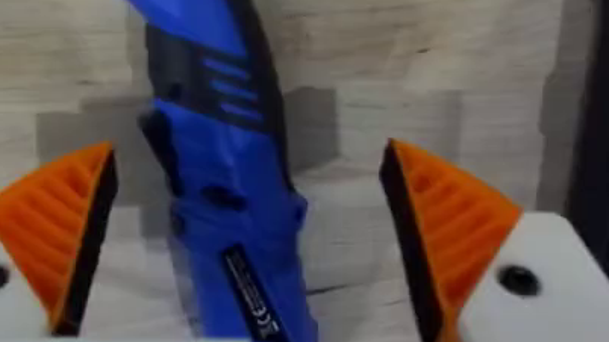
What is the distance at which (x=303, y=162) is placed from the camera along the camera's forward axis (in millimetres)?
253

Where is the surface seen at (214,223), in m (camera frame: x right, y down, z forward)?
(-0.034, 0.020, 0.208)

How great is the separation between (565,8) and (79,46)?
216mm

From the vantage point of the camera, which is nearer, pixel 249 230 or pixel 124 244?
pixel 249 230

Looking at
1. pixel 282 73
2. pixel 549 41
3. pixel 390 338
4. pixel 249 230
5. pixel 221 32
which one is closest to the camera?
pixel 221 32

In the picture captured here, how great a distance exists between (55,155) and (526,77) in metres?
0.215

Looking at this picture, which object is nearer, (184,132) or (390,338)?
(184,132)

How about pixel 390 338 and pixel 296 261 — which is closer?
pixel 296 261

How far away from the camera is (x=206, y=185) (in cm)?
20.4

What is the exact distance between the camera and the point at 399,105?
257 mm

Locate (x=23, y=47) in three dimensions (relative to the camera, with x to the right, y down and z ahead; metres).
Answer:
(-0.109, -0.048, 0.203)

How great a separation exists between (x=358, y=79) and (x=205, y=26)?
85 mm

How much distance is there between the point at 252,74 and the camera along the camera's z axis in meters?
0.197

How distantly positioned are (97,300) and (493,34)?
0.216 meters

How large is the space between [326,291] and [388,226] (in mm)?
44

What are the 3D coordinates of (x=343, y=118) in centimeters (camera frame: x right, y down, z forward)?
(1.7, -2.4, 25.2)

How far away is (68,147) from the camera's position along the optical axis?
0.221 metres

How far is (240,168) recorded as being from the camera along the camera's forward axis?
203 mm

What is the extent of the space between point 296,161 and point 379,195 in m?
0.046

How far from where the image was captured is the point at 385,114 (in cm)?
25.6

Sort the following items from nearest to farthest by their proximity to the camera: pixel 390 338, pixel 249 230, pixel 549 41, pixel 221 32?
pixel 221 32 → pixel 249 230 → pixel 549 41 → pixel 390 338

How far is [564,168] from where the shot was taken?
11.56 inches

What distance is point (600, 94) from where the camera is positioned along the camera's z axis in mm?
268
